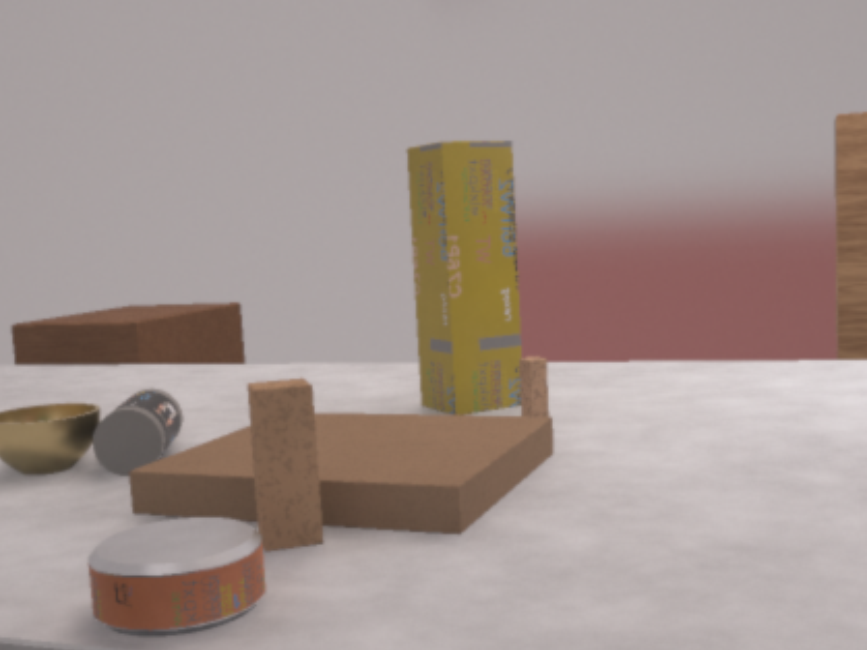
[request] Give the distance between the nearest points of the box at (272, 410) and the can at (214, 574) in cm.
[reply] 4cm.
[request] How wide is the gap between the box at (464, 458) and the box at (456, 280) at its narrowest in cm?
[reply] 14cm.
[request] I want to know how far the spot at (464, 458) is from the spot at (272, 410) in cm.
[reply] 15cm.
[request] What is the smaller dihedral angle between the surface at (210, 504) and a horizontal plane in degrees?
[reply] 90 degrees.
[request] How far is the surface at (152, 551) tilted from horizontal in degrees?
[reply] 0 degrees.
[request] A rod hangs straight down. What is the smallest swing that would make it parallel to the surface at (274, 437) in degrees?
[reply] 0 degrees.
